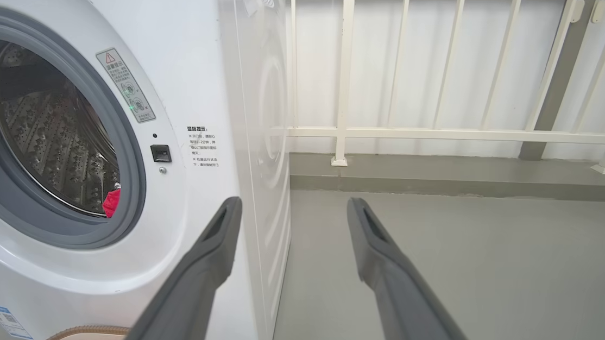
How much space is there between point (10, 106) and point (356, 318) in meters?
0.841

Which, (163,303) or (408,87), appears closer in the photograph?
(163,303)

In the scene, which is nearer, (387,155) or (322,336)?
(322,336)

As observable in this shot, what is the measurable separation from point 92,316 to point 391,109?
1.239 meters

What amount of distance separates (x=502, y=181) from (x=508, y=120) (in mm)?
309

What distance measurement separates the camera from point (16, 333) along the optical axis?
1.657ft

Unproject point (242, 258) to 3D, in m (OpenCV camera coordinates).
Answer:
(-0.082, 0.121, 0.349)

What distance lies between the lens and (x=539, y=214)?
1.038 meters

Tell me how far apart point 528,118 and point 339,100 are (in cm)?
83.7

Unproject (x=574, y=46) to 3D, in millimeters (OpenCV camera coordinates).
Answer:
(1057, -482, 1059)

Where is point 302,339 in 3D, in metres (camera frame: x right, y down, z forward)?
(0.000, 0.385, 0.582)

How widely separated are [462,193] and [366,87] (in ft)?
2.077

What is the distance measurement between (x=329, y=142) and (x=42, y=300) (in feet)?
3.998

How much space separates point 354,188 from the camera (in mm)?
1213

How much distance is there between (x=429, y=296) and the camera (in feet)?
0.215

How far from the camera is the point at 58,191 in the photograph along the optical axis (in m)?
0.477

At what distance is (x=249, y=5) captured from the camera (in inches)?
12.37

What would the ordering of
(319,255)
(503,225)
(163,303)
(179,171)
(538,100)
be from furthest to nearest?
1. (538,100)
2. (503,225)
3. (319,255)
4. (179,171)
5. (163,303)

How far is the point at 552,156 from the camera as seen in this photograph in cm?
132.3

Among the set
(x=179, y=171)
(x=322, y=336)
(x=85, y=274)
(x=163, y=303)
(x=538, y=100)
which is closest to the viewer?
(x=163, y=303)

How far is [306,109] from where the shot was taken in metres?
1.344

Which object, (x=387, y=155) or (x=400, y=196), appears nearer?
(x=400, y=196)

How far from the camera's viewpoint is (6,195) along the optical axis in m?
0.391
